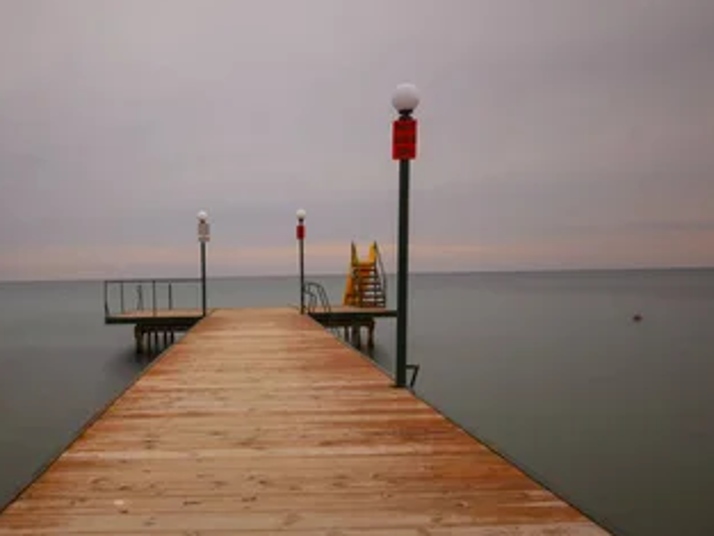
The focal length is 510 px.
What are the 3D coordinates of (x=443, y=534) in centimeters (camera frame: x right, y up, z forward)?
(44, -152, 297)

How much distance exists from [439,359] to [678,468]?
14127 millimetres

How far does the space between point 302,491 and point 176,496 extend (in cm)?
85

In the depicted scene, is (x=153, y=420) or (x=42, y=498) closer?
(x=42, y=498)

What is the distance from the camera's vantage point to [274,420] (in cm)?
495

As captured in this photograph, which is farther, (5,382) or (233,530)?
(5,382)

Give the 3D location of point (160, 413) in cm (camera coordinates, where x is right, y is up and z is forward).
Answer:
(-211, -157, 502)

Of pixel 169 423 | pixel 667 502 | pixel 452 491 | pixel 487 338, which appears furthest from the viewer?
pixel 487 338

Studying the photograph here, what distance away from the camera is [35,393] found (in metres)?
18.8

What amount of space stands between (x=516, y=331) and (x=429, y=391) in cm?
2053

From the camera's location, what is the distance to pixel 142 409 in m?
5.16

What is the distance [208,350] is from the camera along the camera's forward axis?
30.6ft

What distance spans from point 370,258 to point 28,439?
599 inches

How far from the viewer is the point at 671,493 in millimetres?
12786

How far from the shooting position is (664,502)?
12.3 meters

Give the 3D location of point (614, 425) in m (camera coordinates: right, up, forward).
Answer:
(7.63, -5.00, 17.61)

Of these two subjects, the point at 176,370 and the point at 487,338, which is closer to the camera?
the point at 176,370

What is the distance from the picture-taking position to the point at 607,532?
318 centimetres

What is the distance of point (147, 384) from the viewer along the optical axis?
6276 millimetres

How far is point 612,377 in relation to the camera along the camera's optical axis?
24372mm

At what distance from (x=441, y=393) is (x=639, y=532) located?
10.2m

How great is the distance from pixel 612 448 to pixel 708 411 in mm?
6044

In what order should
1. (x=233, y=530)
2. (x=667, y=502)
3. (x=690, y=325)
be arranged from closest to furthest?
(x=233, y=530) < (x=667, y=502) < (x=690, y=325)
